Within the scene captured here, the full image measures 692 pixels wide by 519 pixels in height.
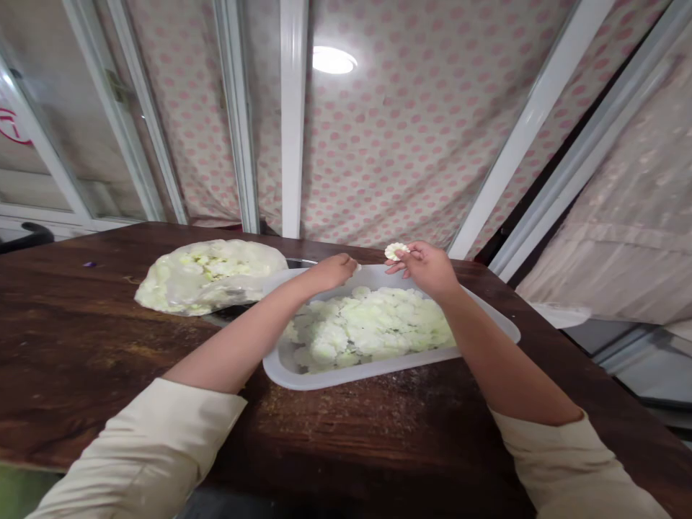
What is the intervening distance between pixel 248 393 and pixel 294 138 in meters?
0.739

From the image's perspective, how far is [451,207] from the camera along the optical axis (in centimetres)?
75.7

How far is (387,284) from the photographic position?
19.72 inches

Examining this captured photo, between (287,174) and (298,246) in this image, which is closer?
(287,174)

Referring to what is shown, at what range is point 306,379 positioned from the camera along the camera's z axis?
8.78 inches

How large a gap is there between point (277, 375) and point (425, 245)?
263 millimetres

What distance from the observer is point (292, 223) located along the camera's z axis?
782 millimetres

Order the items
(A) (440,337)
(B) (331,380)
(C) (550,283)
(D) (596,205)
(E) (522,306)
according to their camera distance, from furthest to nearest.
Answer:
1. (C) (550,283)
2. (D) (596,205)
3. (E) (522,306)
4. (A) (440,337)
5. (B) (331,380)

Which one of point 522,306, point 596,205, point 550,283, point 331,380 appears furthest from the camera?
point 550,283

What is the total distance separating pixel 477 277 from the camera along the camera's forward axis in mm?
711

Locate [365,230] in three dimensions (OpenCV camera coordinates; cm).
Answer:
(7.7, -14.5, 84.7)

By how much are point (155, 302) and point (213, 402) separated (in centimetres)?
27.1

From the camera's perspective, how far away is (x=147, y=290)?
397 millimetres

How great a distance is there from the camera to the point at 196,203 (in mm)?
844

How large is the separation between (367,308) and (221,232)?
0.703 metres

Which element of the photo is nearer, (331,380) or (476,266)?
(331,380)

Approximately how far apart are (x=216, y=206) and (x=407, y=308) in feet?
2.622

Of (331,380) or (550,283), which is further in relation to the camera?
(550,283)

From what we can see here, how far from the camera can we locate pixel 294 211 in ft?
2.474

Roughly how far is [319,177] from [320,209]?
13.7 cm

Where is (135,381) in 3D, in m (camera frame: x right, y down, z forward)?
(-0.253, 0.194, 0.282)

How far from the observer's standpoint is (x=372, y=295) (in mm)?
463

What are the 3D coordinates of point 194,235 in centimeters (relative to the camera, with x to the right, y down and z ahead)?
(-52.7, -11.0, 80.8)
